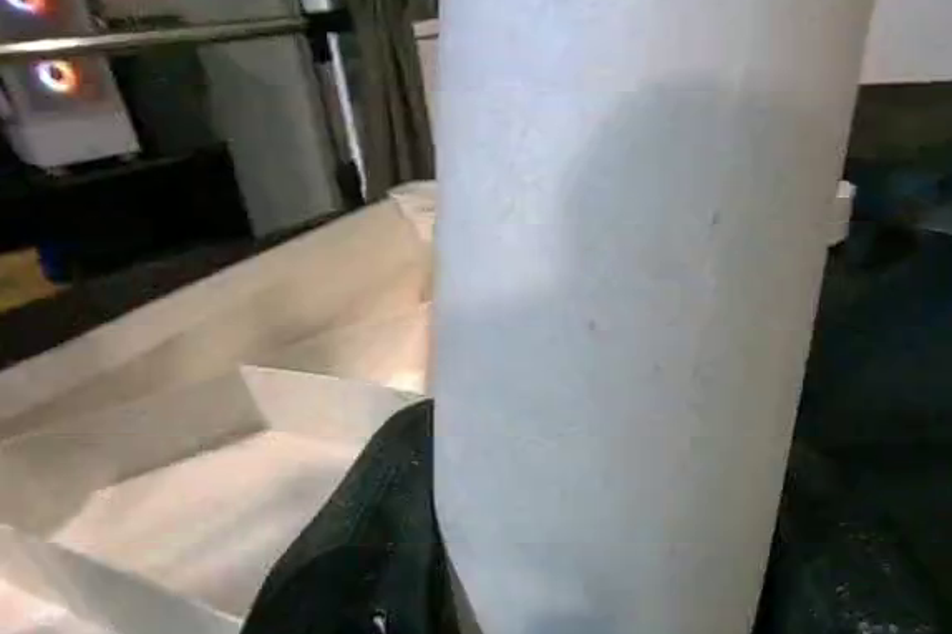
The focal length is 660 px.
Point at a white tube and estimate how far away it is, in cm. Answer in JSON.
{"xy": [642, 138], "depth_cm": 5.6}
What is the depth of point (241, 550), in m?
0.291
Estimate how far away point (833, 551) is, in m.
0.069
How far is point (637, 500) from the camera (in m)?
0.065
